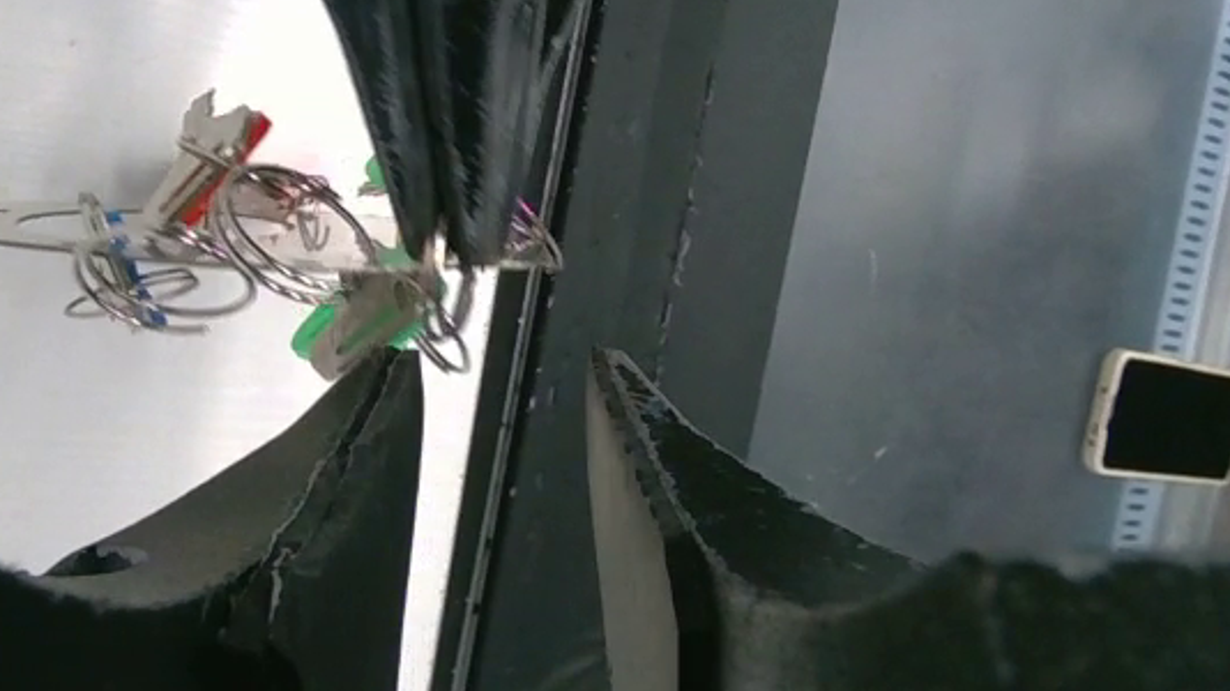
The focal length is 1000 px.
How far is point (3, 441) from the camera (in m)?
0.34
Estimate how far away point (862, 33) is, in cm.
49.7
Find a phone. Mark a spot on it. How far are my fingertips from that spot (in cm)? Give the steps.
Where the fingertips would meet: pixel (502, 372), depth ≈ 14.9 cm
Phone: pixel (1168, 411), depth ≈ 64.9 cm
Forward = object depth - fingertip depth = 64.9 - 14.9 = 50.0 cm
Right of the fingertips ≈ 43.1 cm
Down from the fingertips ≈ 8.9 cm
Total distance = √(forward² + right² + down²) = √(50.0² + 43.1² + 8.9²) = 66.6 cm
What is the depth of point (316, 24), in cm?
37.0
